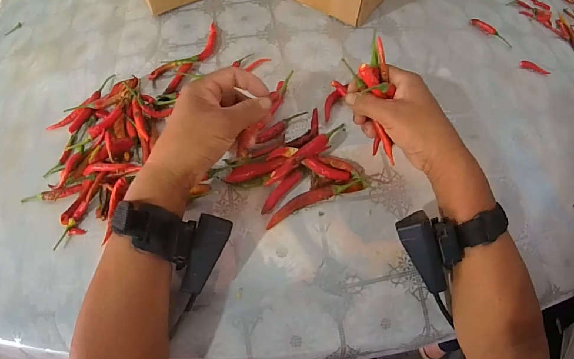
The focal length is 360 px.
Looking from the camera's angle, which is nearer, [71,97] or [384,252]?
[384,252]

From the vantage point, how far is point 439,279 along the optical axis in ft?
0.941

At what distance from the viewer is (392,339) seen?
306 millimetres

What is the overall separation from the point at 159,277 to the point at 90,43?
400 mm

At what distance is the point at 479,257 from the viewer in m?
0.273

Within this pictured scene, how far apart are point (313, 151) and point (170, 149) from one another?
146 millimetres

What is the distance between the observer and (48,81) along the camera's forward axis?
433 millimetres

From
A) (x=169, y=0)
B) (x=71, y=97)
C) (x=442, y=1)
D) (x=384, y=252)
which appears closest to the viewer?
(x=384, y=252)

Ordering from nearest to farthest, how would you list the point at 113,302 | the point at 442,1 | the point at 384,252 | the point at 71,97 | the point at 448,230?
1. the point at 113,302
2. the point at 448,230
3. the point at 384,252
4. the point at 71,97
5. the point at 442,1

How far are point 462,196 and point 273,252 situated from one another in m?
0.180

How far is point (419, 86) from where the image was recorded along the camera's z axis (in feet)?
1.001

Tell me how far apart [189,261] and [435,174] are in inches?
8.83

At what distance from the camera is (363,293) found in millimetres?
322

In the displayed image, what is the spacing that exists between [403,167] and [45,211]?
0.403m

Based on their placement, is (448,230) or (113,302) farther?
(448,230)

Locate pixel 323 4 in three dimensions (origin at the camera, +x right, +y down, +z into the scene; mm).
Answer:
(56, -253, 478)

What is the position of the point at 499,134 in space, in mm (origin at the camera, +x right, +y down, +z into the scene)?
(277, -59, 410)

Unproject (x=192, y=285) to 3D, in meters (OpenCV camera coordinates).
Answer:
(-0.080, 0.090, 0.291)

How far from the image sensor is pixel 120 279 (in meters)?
0.248

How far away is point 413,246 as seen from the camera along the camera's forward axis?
28.7 cm

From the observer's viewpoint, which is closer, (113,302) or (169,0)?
(113,302)

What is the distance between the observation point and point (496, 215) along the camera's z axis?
0.275 m

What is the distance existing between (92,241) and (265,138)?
215 millimetres
